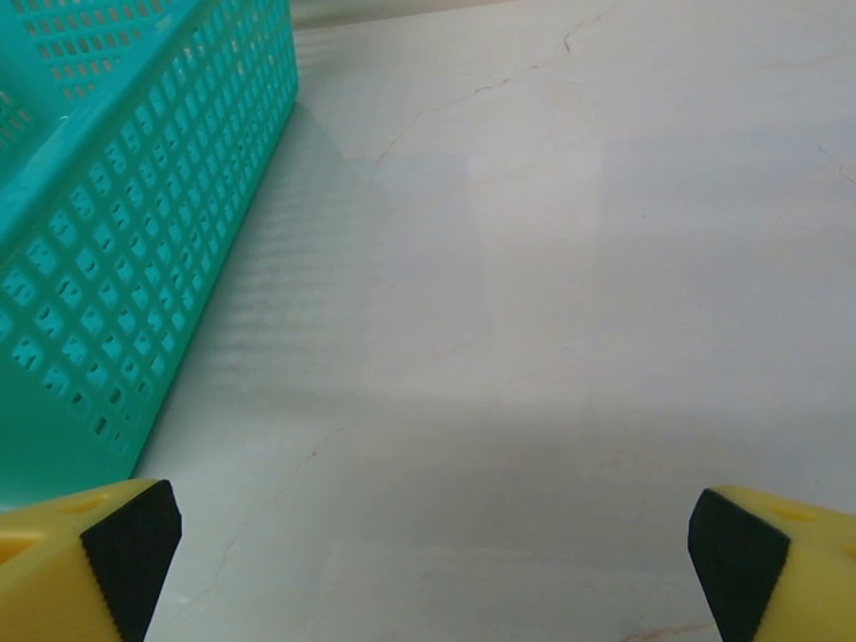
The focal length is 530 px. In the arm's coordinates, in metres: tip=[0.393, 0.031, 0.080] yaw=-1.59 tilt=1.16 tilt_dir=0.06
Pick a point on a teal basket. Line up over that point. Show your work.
Teal basket: pixel (147, 107)
Going straight down, the gripper lands at: (473, 593)
Gap right in the image ≈ -0.088 m
Gap up in the image ≈ 0.124 m
Image right, in the arm's axes = (cos(yaw), sin(yaw)) = (cos(-1.59), sin(-1.59)) = (-0.019, -1.000)
Image up, in the arm's axes = (-sin(yaw), cos(yaw)) = (1.000, -0.019)
Move = gap right × image right + gap up × image up = -0.088 × (-0.019, -1.000) + 0.124 × (1.000, -0.019) = (0.126, 0.086) m
Target = tip + move = (0.393, 0.031) + (0.126, 0.086) = (0.519, 0.117) m
Distance to move = √(0.126² + 0.086²) = 0.153 m
Lined up before moving (within 0.02 m)? 0.153 ≥ 0.02, so no
